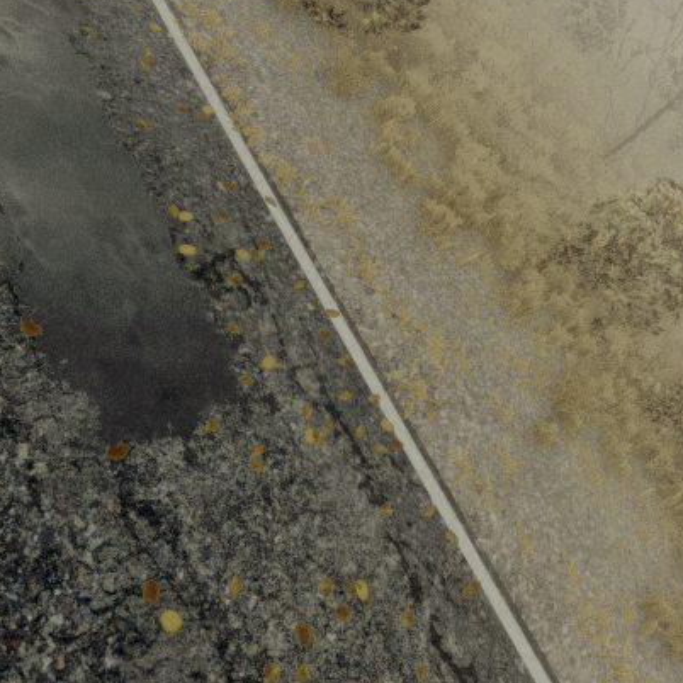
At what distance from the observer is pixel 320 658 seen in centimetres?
420

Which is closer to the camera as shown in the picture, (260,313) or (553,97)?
(260,313)

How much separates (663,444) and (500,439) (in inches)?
125

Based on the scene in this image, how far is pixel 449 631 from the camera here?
4791 mm

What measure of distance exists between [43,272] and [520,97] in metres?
9.43

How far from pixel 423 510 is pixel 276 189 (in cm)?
379

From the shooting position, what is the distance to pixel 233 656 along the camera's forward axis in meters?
3.94

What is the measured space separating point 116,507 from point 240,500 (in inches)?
34.1

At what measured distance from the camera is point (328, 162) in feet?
22.8

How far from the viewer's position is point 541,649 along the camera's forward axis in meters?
5.30

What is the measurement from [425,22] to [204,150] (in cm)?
571

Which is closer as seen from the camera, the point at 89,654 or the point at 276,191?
the point at 89,654

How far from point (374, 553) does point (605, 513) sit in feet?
11.5

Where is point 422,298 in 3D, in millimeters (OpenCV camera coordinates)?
(1027, -555, 6682)

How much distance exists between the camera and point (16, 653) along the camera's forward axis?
347cm

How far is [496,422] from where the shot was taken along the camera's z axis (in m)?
6.38

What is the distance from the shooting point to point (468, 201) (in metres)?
7.54

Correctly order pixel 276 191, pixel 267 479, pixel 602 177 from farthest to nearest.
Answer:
pixel 602 177 → pixel 276 191 → pixel 267 479

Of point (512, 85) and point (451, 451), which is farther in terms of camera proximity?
point (512, 85)

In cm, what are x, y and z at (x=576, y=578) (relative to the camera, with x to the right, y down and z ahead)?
(256, 255, 582)

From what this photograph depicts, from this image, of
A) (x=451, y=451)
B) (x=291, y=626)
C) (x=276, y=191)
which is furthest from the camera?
(x=276, y=191)

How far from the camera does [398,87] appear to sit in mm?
8639

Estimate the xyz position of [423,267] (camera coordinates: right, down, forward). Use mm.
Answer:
(1092, -975, 6940)
